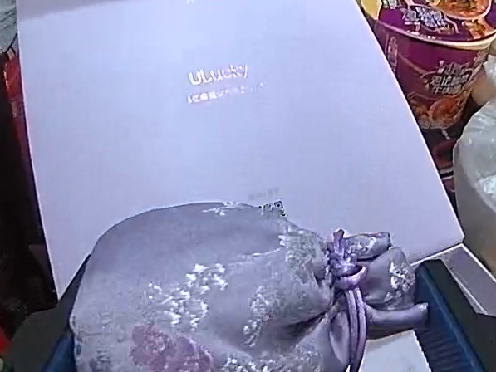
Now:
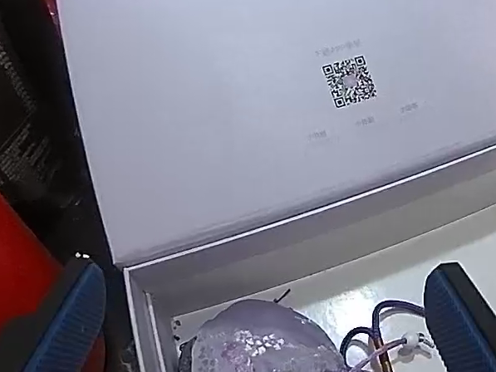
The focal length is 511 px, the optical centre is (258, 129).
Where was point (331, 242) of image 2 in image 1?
hidden
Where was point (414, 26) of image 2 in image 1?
[324, 176]
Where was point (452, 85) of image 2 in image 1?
[354, 224]
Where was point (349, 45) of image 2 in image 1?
[270, 191]
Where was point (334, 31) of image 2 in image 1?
[258, 180]
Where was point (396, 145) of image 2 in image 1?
hidden
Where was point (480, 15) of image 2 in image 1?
[380, 165]
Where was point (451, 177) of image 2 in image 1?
hidden
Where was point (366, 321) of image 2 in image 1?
out of view
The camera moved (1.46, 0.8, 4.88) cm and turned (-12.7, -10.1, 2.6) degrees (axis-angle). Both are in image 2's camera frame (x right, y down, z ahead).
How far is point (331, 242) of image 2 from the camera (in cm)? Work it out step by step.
Same point in image 1: hidden, so can't triangulate
Estimated depth ≈ 21.9 cm
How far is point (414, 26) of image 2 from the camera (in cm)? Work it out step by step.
Same point in image 1: (324, 176)
Lens distortion: too large to triangulate
Estimated depth ≈ 21.6 cm
